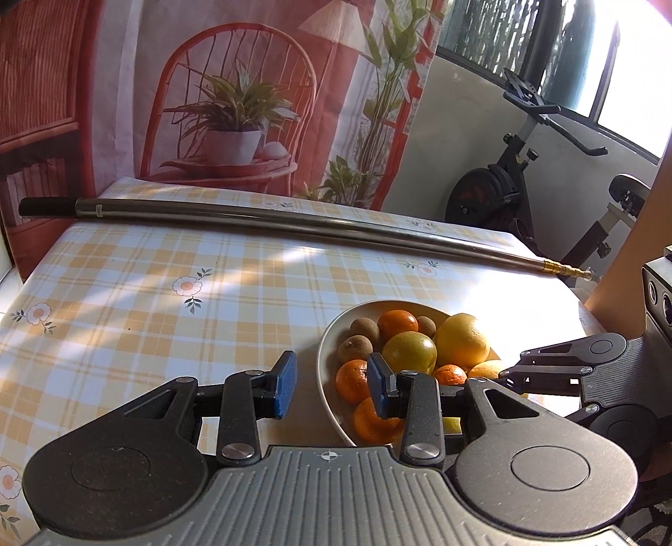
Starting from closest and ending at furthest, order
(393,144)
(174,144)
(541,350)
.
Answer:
(541,350), (174,144), (393,144)

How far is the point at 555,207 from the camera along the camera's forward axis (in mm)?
1132

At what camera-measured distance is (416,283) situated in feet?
1.333

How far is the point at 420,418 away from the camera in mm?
77

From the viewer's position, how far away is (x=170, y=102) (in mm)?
471

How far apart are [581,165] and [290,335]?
145.1cm

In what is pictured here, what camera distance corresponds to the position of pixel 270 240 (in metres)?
0.404

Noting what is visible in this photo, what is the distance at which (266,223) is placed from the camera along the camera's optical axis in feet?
1.332

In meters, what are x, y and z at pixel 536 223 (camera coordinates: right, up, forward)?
(0.958, 0.282, 1.218)

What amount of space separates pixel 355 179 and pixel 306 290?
2.512 feet

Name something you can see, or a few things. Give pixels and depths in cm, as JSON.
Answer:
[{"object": "exercise bike", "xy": [516, 177], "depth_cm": 111.3}, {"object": "long metal pole", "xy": [293, 224], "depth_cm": 41.6}, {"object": "printed backdrop", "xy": [235, 105], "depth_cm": 57.2}, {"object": "yellow checked tablecloth", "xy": [147, 294], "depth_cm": 27.2}]

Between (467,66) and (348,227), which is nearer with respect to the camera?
(348,227)

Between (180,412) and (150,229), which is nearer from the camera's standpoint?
(180,412)

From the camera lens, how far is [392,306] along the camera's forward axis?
1.028 feet

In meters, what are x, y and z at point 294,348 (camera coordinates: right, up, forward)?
(-0.031, -0.056, 0.271)

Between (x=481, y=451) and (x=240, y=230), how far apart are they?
1.300 feet

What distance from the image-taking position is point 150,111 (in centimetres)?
45.7

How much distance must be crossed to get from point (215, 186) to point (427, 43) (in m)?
0.857
